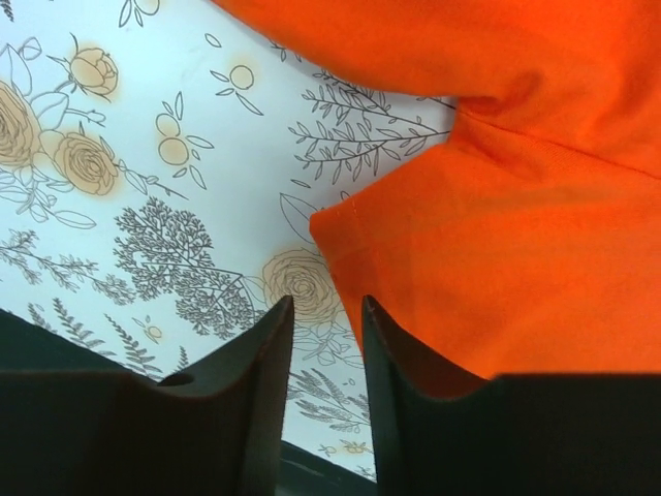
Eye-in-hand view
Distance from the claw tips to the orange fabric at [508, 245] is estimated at 7 centimetres.
